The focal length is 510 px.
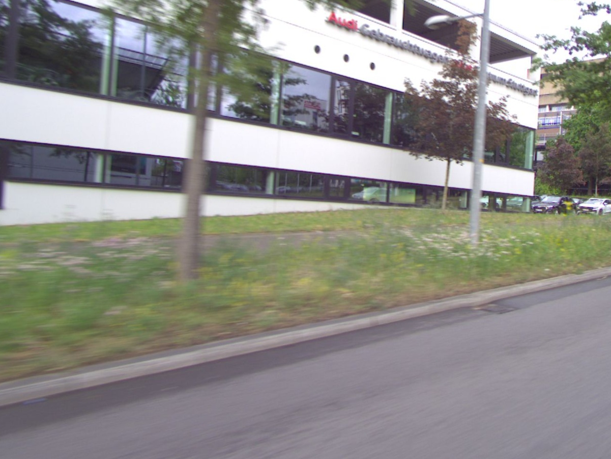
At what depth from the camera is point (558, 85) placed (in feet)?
49.1

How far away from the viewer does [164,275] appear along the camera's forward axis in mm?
6339

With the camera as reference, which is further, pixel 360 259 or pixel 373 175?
pixel 373 175

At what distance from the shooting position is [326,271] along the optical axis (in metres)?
7.16

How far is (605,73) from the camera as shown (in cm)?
1253

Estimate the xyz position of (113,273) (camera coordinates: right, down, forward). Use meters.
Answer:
(-2.14, 0.47, 6.01)

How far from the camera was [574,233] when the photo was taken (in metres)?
11.6

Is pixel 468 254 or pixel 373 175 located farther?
pixel 373 175

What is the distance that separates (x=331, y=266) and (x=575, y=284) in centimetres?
431

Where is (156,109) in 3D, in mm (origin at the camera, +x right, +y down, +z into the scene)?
(-4718, -3719, 16540)

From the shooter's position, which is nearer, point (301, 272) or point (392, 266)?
point (301, 272)

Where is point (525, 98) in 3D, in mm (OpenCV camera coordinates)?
(13021, -7473, 28408)

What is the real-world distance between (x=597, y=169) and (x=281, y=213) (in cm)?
3998

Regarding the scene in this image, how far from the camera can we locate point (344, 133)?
24.9m

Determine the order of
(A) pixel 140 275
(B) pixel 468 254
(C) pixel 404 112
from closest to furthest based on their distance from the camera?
(A) pixel 140 275
(B) pixel 468 254
(C) pixel 404 112

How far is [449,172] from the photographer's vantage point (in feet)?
66.3

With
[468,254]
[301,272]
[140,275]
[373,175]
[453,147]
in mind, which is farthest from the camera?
[373,175]

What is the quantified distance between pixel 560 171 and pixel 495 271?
1395 inches

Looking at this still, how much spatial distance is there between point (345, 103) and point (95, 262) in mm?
18404

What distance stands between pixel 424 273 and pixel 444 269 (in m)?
0.47

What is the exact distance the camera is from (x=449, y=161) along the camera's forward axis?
24.9 meters

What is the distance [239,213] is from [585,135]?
1758 inches

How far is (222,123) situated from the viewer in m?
17.8
